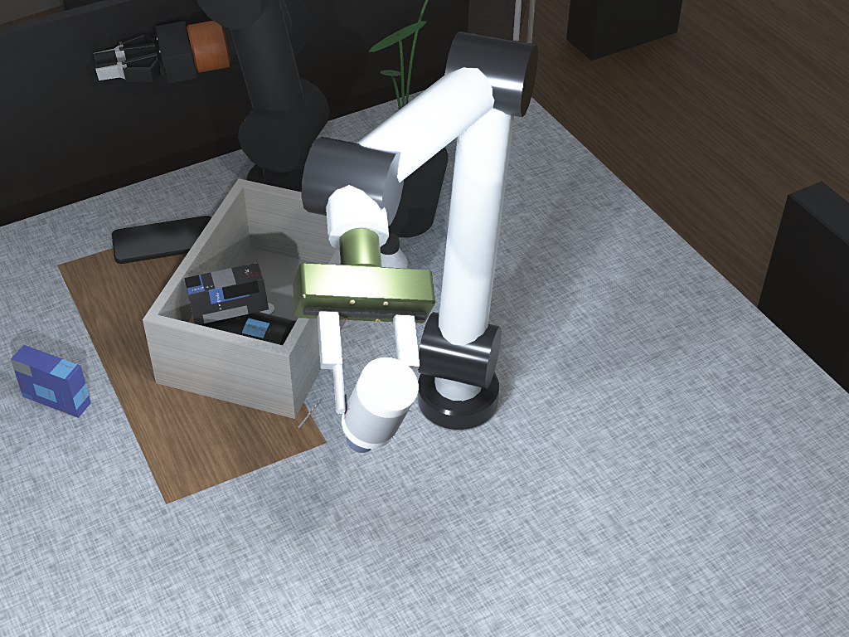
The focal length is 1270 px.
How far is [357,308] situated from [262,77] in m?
0.641

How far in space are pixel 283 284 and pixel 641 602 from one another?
0.693 m

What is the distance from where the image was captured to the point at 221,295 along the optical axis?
1634mm

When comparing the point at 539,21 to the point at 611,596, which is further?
the point at 539,21

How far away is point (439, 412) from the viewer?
5.337ft

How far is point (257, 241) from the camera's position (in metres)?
1.873

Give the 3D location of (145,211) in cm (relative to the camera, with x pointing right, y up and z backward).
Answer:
(-42.8, 16.5, -195.0)

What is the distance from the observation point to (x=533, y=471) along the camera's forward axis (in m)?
1.599

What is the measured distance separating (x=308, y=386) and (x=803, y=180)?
6.721 ft

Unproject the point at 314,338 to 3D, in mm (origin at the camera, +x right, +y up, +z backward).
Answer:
(-143, -27, -1659)

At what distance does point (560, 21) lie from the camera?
12.647 ft

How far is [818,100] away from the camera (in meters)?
3.573

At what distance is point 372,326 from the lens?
5.833 ft

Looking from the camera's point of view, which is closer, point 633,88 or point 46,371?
point 46,371

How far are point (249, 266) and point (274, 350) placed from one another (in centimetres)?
14.5

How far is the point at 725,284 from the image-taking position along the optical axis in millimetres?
1845

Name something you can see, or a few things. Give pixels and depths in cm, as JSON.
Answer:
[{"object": "box", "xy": [226, 294], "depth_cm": 163.4}]

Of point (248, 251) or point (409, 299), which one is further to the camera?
point (248, 251)
